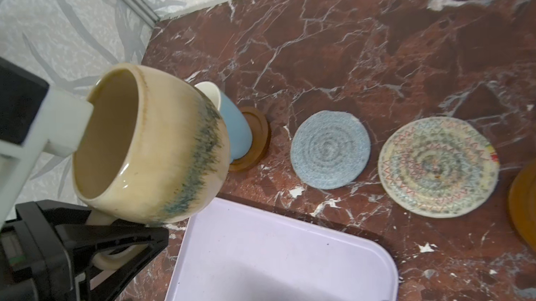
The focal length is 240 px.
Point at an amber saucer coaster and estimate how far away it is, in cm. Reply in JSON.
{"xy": [254, 116], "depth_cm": 40.8}
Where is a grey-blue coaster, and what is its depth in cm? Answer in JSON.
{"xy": [330, 144], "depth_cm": 32.9}
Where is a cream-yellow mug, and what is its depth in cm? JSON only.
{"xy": [151, 155], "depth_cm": 13.3}
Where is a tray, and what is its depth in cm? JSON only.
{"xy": [277, 275], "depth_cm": 32.2}
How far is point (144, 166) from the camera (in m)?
0.13
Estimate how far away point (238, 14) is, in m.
0.52
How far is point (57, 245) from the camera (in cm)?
12.1
